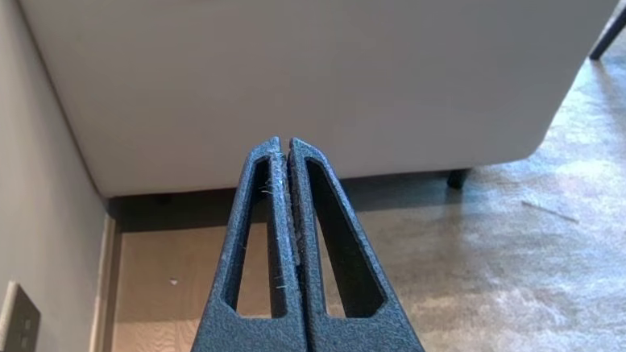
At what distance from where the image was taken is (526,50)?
0.865 meters

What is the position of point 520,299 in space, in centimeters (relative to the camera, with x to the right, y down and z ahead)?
(38.5, 23.4, 105.0)

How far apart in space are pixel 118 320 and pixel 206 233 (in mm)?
255

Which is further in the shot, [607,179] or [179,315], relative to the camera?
[607,179]

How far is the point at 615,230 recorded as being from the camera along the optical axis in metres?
1.170

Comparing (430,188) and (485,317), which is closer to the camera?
(485,317)

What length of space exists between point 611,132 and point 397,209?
58.6cm

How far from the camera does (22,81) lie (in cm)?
63.6

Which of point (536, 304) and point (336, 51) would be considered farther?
point (536, 304)

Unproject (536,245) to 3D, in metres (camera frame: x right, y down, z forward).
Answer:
(0.445, 0.142, 1.133)

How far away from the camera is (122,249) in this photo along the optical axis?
1.064 m

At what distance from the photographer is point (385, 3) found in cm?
74.9

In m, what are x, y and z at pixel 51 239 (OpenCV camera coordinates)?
(-0.372, 0.091, 0.704)

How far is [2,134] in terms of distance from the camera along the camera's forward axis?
0.565 metres

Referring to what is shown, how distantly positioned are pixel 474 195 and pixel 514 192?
0.294 ft

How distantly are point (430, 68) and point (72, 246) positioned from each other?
0.631 metres

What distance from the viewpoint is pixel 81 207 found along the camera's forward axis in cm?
85.7

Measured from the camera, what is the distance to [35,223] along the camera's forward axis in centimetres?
65.2

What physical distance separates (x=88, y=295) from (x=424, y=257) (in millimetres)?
652

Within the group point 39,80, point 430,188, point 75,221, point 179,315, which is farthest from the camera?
point 430,188

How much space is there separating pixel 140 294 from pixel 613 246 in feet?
3.124

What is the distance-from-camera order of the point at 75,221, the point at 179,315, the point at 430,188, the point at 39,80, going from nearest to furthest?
the point at 39,80, the point at 75,221, the point at 179,315, the point at 430,188

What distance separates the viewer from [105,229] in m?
1.005
